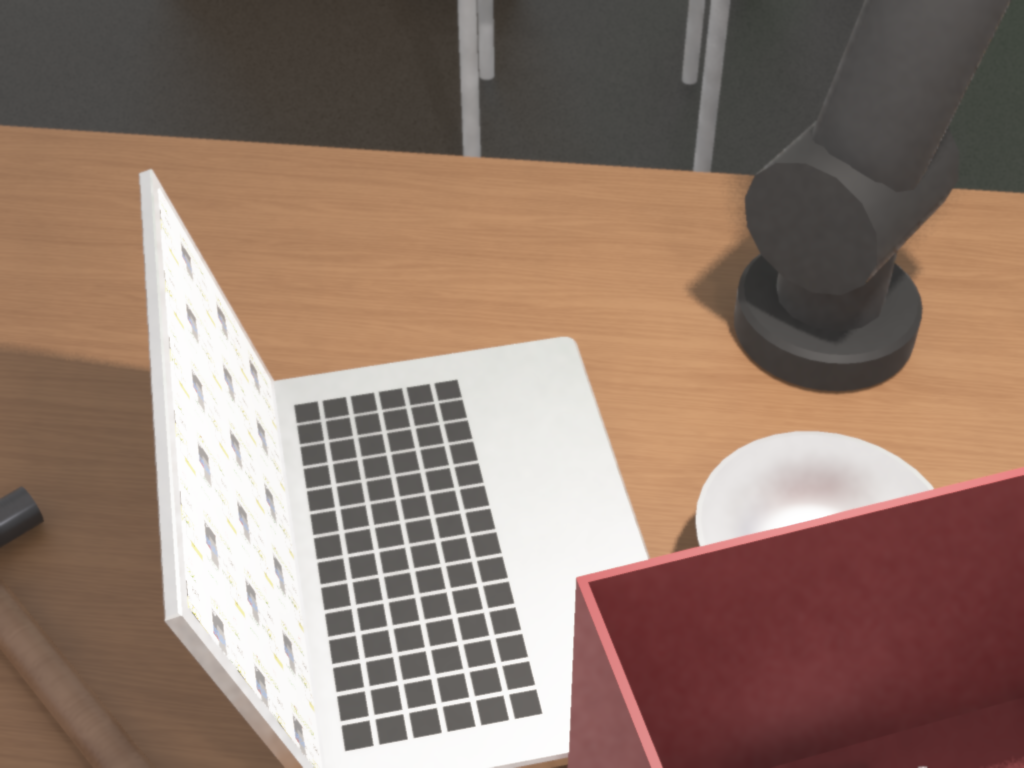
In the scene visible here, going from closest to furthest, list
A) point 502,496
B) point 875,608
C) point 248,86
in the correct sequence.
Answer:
point 875,608 → point 502,496 → point 248,86

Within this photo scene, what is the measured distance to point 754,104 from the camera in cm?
269.5

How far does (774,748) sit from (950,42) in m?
0.40

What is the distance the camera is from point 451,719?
81.6cm

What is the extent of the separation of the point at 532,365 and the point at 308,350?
16.0 cm

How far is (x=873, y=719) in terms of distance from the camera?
0.80 m

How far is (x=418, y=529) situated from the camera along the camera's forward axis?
0.91 metres

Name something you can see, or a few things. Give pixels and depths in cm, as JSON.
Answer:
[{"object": "laptop", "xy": [376, 532], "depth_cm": 90.6}]

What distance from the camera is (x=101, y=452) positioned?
0.97 meters

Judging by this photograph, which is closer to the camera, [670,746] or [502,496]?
[670,746]

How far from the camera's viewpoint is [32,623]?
851 millimetres

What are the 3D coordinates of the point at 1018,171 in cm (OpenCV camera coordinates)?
(88.1, -37.0, 255.5)

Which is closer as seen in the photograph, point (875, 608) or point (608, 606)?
point (608, 606)

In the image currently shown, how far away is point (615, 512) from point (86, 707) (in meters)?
0.33

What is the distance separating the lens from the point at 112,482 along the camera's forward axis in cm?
95.2

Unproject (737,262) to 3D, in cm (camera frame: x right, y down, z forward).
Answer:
(16.8, -9.1, 109.5)

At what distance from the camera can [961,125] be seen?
264.7cm

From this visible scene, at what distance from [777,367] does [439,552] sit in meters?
0.27
